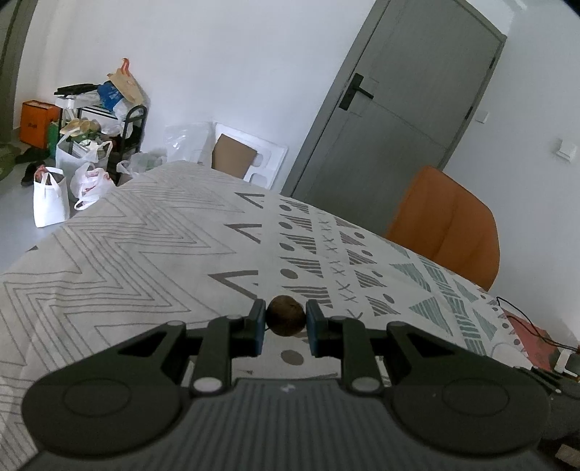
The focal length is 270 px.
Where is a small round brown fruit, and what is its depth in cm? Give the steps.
Pixel: (286, 314)
Endpoints: (286, 295), (286, 336)
Span in the image = 336 - 295 = 41 px
Real span ~ 2.2 cm
Depth = focal length * real span / span in the image = 270 * 2.2 / 41 = 14.5 cm
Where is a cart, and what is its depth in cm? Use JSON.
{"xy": [127, 128], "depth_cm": 130.5}
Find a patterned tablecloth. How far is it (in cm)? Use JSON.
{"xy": [145, 260], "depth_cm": 20.4}
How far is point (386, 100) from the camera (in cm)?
136.3
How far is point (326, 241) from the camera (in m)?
0.360
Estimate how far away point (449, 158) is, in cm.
150.4
